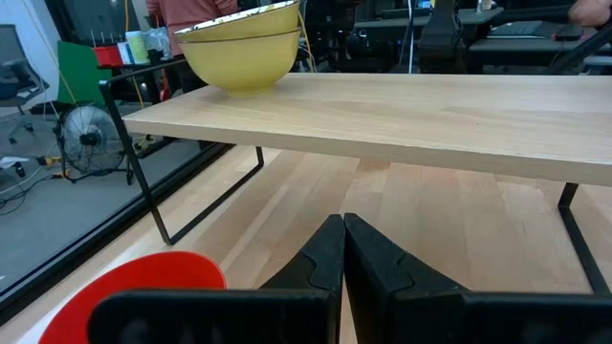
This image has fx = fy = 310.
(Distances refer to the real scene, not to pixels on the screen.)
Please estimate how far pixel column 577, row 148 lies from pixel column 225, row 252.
around 31 cm

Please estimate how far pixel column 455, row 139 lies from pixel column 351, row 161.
around 32 cm

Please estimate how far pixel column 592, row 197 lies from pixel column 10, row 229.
around 284 cm

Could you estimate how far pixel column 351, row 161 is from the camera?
around 50 cm

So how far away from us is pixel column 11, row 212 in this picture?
around 221 cm

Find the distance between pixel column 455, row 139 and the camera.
around 18 cm

